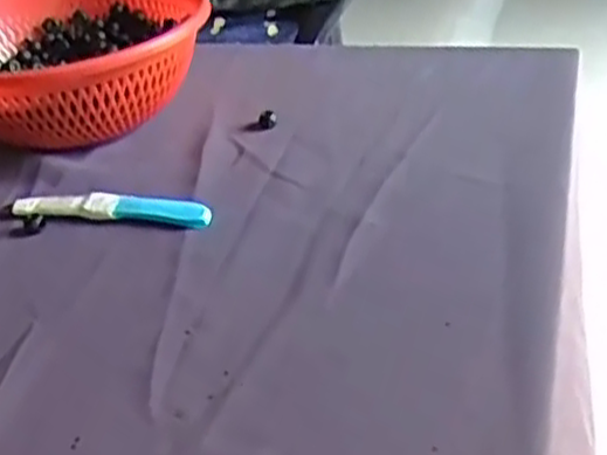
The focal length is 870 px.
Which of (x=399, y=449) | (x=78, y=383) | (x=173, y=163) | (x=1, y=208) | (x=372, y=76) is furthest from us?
(x=372, y=76)

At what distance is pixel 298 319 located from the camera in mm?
501

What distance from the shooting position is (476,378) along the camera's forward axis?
0.470 meters

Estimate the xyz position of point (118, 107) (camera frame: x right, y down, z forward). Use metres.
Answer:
(-0.149, -0.097, 0.697)

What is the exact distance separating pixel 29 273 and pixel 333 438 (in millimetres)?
250

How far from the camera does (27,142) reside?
693mm

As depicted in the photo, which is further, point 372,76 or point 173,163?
point 372,76

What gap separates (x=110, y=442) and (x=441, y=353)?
18.7 centimetres

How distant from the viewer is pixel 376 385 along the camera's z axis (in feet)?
1.520

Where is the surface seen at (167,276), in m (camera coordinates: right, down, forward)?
(-0.087, 0.032, 0.555)

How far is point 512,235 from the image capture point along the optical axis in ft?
1.932

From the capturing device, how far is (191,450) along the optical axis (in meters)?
0.433

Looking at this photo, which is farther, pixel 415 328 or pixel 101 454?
pixel 415 328

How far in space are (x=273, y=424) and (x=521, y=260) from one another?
21.6 cm

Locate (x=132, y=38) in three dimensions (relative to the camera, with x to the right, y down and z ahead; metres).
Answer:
(-0.159, -0.176, 0.812)

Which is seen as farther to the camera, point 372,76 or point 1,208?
point 372,76

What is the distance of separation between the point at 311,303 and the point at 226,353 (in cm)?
6.0

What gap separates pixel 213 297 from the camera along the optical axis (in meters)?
0.545

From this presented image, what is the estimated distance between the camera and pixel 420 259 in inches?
22.68

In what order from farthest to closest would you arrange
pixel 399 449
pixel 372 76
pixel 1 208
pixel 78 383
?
pixel 372 76, pixel 1 208, pixel 78 383, pixel 399 449

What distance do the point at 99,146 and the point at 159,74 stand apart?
0.085 metres

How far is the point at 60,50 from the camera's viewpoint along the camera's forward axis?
2.691 ft

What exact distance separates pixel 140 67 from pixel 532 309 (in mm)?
350
